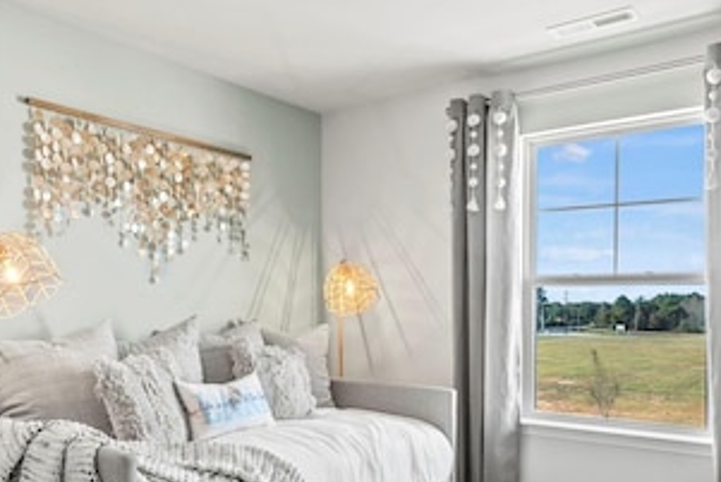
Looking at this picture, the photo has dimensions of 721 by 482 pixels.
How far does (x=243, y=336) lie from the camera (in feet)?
11.3

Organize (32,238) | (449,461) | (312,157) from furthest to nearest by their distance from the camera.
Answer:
(312,157) → (449,461) → (32,238)

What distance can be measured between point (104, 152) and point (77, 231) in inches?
15.3

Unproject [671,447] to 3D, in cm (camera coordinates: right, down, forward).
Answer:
(138, 94, 330)

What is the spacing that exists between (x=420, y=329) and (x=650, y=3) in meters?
1.90

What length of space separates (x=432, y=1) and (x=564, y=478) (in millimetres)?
2320

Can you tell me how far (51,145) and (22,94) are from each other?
226mm

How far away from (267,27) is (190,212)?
974 mm

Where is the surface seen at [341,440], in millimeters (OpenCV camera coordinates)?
(-87, 808, 2784)

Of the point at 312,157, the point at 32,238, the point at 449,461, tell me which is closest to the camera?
the point at 32,238

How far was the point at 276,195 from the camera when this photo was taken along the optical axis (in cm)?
414

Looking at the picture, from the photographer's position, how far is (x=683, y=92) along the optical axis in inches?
137

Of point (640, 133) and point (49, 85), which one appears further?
point (640, 133)

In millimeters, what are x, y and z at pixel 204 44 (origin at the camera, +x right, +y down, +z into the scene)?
(-747, -910, 3333)

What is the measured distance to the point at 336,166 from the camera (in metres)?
4.45

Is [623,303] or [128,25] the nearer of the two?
[128,25]

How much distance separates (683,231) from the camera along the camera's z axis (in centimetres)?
352

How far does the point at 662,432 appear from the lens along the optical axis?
134 inches

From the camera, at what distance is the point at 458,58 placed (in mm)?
3705

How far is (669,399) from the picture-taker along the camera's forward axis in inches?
138

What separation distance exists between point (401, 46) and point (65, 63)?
1545 mm

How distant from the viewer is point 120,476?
5.95 ft

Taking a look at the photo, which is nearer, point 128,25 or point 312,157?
point 128,25
